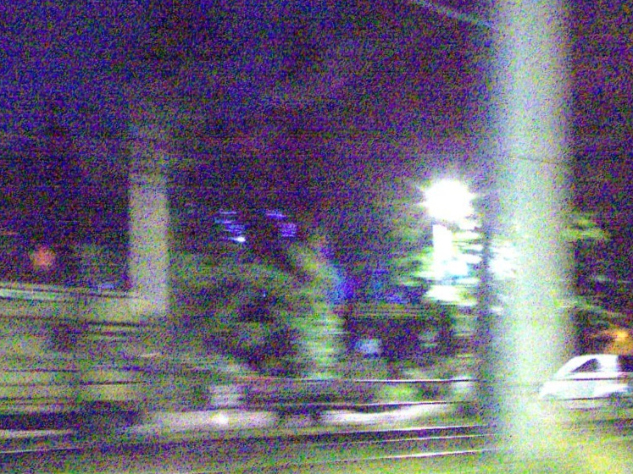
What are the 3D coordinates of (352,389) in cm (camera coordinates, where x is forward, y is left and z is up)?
(1720, -75, -306)

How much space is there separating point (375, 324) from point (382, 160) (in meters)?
24.8

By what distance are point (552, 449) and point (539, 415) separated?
0.27 meters

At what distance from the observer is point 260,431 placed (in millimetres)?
13075

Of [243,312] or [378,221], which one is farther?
[378,221]

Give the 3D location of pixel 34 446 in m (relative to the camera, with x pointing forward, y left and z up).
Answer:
(11.45, 3.98, -2.82)

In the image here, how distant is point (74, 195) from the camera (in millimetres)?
33925

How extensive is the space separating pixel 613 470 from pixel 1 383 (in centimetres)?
1005

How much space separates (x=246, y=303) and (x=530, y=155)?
69.5ft

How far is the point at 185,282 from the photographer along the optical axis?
21375 mm

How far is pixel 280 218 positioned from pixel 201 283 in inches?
220

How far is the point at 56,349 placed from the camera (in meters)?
14.0

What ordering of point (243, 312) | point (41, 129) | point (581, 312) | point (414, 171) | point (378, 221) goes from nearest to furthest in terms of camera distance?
point (41, 129), point (414, 171), point (243, 312), point (581, 312), point (378, 221)

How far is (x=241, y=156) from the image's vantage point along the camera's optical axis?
2992 cm

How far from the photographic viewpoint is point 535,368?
21.9 ft

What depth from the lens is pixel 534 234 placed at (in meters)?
6.81

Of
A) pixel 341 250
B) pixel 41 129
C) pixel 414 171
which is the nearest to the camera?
pixel 41 129

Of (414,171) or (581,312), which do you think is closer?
(414,171)

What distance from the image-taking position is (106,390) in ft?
47.8

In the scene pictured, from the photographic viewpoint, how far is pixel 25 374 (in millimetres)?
13478

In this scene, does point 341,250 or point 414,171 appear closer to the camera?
point 414,171

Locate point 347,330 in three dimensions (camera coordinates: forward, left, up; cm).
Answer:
(3500, -128, -381)

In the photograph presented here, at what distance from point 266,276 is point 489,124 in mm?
16659
